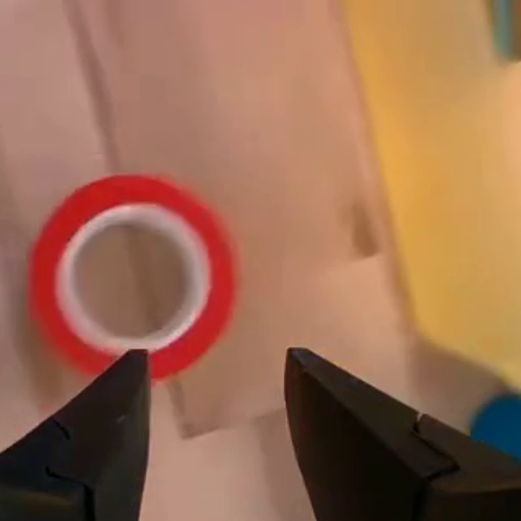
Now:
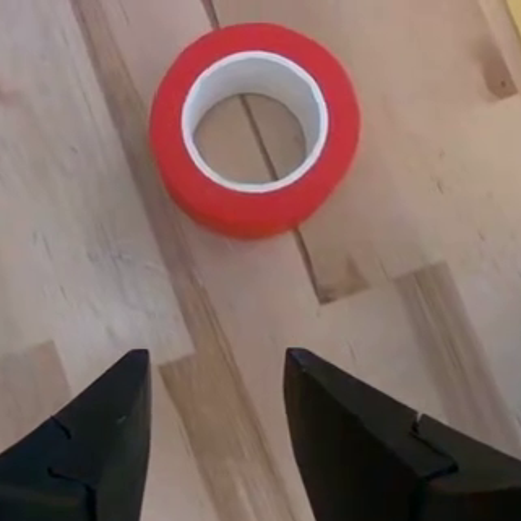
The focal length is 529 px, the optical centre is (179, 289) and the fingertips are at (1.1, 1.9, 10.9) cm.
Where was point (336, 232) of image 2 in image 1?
[207, 372]
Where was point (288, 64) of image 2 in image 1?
[174, 221]
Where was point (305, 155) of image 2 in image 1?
[183, 309]
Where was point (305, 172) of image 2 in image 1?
[184, 332]
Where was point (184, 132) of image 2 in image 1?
[65, 284]
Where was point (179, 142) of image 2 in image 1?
[59, 295]
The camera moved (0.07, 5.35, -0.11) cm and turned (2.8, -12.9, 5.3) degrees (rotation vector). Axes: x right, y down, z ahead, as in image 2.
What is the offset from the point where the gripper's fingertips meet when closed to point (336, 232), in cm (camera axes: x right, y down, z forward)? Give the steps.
Same point in image 1: (207, 372)
Lens distortion: small
Without the rotation = (207, 372) rotated by (-2.8, 12.9, -5.3) degrees = (340, 394)
Parallax in y = 394 - 232 = 162 px
Pixels from centre = 394 - 289 = 105 px
Depth = (focal length * move down - pixels from centre * move ahead) / parallax = (529 * 5.35 - 105 * (-0.11)) / 162 = (2830.15 - (-11.55)) / 162 = 2841.7 / 162 = 17.5 cm
Right of the camera = (x - centre x) * depth / focal length = (336 - 179) * 17.5 / 529 = 5.2 cm
Down from the camera = (y - centre y) * depth / focal length = (232 - 289) * 17.5 / 529 = -1.9 cm
From the fingertips = (right, down, depth) - fingertips = (5.2, -1.9, 17.5) - (1.1, 1.9, 10.9) = (4.1, -3.8, 6.6) cm
Is that point where the fingertips would close? no
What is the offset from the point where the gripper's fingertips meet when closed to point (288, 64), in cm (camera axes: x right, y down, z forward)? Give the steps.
Same point in image 1: (174, 221)
Lens distortion: small
Without the rotation = (174, 221) rotated by (-2.8, 12.9, -5.3) degrees = (289, 241)
Parallax in y = 241 - 64 = 177 px
Pixels from centre = 241 - 289 = -48 px
Depth = (focal length * move down - pixels from centre * move ahead) / parallax = (529 * 5.35 - (-48) * (-0.11)) / 177 = (2830.15 - 5.28) / 177 = 2824.87 / 177 = 16.0 cm
Right of the camera = (x - centre x) * depth / focal length = (288 - 179) * 16.0 / 529 = 3.3 cm
Down from the camera = (y - centre y) * depth / focal length = (64 - 289) * 16.0 / 529 = -6.8 cm
From the fingertips = (right, down, depth) - fingertips = (3.3, -6.8, 16.0) - (1.1, 1.9, 10.9) = (2.2, -8.7, 5.1) cm
Is that point where the fingertips would close? no
